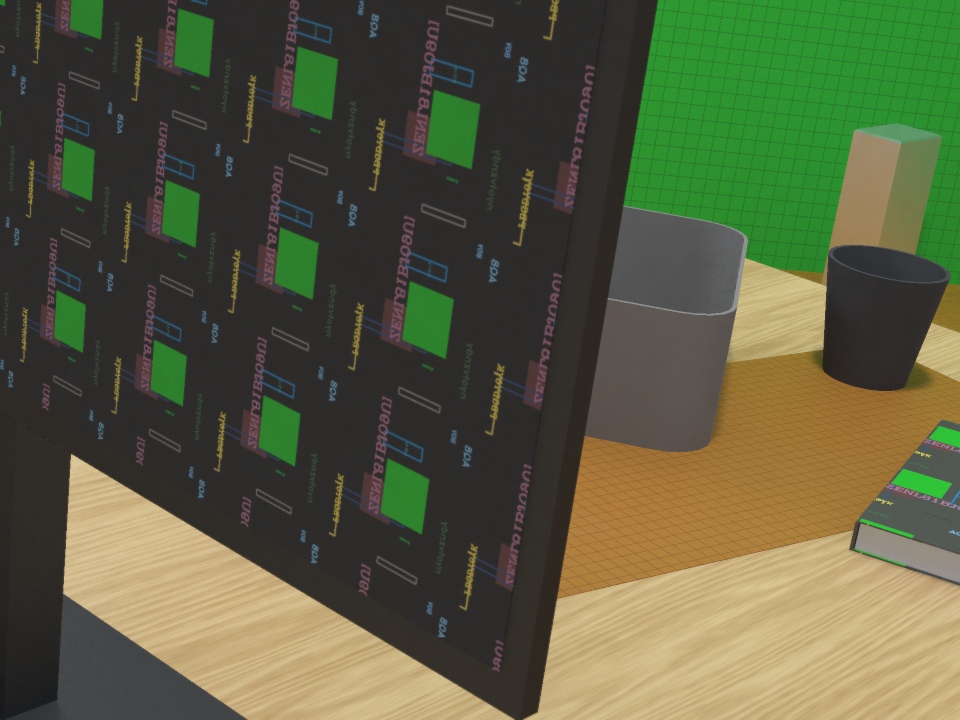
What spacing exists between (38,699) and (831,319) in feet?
2.285

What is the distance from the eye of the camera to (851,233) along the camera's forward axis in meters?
3.404

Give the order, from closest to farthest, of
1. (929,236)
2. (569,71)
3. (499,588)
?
1. (569,71)
2. (499,588)
3. (929,236)

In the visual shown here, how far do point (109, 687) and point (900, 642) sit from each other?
39.3cm

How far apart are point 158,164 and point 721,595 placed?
17.74 inches

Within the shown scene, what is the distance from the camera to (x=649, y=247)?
123.9 centimetres

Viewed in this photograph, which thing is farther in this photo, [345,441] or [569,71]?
[345,441]

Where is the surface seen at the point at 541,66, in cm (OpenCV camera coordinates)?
(1.5, -7.2, 41.9)

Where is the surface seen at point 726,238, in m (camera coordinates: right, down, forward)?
(0.177, -0.087, 1.220)

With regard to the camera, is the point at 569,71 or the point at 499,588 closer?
the point at 569,71

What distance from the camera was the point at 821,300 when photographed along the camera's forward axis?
4.579 feet

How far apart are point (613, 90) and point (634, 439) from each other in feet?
2.134

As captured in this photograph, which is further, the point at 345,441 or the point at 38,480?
the point at 38,480

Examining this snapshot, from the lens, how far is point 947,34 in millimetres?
3579

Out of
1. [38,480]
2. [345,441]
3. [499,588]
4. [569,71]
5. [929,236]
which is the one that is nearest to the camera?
[569,71]

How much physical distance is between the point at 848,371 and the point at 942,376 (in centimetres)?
9.4

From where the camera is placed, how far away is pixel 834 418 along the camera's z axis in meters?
1.138

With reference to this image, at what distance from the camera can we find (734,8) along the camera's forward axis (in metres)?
3.491

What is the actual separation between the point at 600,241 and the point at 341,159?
0.297 ft

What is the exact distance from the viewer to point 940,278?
120.7 cm

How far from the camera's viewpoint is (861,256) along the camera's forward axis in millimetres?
1238

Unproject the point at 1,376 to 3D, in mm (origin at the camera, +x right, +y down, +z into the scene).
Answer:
(-170, 6, 606)

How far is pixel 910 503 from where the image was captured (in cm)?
97.1
